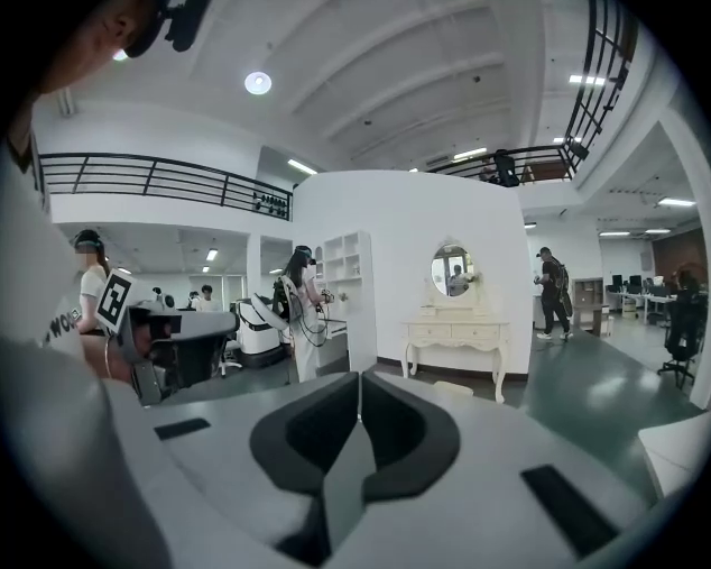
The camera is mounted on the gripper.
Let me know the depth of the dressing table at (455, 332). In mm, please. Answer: about 1331 millimeters
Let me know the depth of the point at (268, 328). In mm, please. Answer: about 2533 millimeters
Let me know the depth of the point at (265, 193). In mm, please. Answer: about 3377 millimeters
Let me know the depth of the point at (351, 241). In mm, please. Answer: about 2345 millimeters
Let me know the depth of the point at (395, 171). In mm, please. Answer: about 2150 millimeters
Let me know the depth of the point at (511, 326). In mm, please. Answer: about 1310 millimeters
